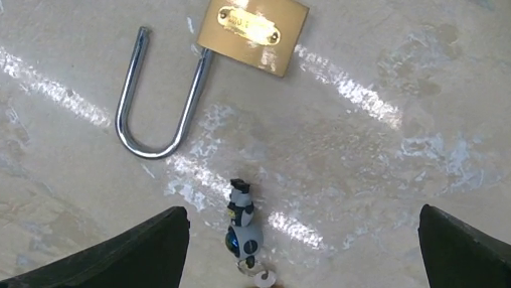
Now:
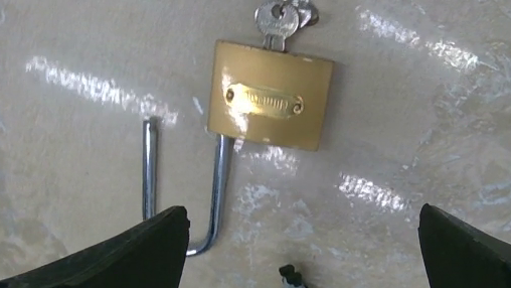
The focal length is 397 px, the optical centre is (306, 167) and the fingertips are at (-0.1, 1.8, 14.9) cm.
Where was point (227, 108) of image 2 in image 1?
[218, 25]
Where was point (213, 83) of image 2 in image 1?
[210, 3]
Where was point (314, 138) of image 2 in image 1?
[283, 67]
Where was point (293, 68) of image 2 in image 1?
[277, 5]
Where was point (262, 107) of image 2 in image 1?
[247, 31]
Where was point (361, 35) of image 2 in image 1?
out of view
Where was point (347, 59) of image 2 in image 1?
[318, 14]
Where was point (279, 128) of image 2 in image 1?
[256, 52]
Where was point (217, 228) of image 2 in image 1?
[181, 138]
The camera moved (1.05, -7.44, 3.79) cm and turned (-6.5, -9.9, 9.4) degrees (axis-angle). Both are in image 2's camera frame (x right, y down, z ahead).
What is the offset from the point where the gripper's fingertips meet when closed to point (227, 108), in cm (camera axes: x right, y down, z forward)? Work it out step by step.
Same point in image 1: (218, 25)
Lens distortion: small
Without the rotation = (218, 25) rotated by (6.5, 9.9, -9.4) degrees = (259, -12)
Parallax in y = -12 - 108 = -120 px
Pixels from centre = -12 - 167 = -179 px
Depth = (focal length * move down - pixels from centre * move ahead) / parallax = (397 * (-7.44) - (-179) * 3.79) / (-120) = (-2953.68 - (-678.41)) / (-120) = -2275.27 / (-120) = 19.0 cm
Right of the camera = (x - centre x) * depth / focal length = (227 - 306) * 19.0 / 397 = -3.8 cm
Down from the camera = (y - centre y) * depth / focal length = (108 - 167) * 19.0 / 397 = -2.8 cm
Offset = (right, down, depth) - fingertips = (-3.8, -2.8, 19.0) - (-0.1, 1.8, 14.9) = (-3.7, -4.6, 4.1) cm
If I closed now, would that point be between the fingertips? no
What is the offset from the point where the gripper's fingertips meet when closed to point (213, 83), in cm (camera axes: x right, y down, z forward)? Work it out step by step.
Same point in image 1: (210, 3)
Lens distortion: small
Without the rotation = (210, 3) rotated by (6.5, 9.9, -9.4) degrees = (248, -33)
Parallax in y = -33 - 83 = -116 px
Pixels from centre = -33 - 167 = -200 px
Depth = (focal length * move down - pixels from centre * move ahead) / parallax = (397 * (-7.44) - (-200) * 3.79) / (-116) = (-2953.68 - (-758)) / (-116) = -2195.68 / (-116) = 18.9 cm
Right of the camera = (x - centre x) * depth / focal length = (213 - 306) * 18.9 / 397 = -4.4 cm
Down from the camera = (y - centre y) * depth / focal length = (83 - 167) * 18.9 / 397 = -4.0 cm
Offset = (right, down, depth) - fingertips = (-4.4, -4.0, 18.9) - (-0.1, 1.8, 14.9) = (-4.3, -5.8, 4.0) cm
If I closed now, would that point be between the fingertips? no
